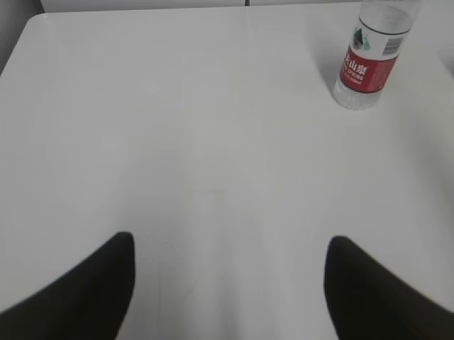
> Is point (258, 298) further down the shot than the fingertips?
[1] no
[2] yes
2
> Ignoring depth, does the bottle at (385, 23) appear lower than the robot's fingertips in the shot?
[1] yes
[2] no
2
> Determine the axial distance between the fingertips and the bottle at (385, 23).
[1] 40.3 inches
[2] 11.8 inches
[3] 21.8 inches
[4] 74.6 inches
2
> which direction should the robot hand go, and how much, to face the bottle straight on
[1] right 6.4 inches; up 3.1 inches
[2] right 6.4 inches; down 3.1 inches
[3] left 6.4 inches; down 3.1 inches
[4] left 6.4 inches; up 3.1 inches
1
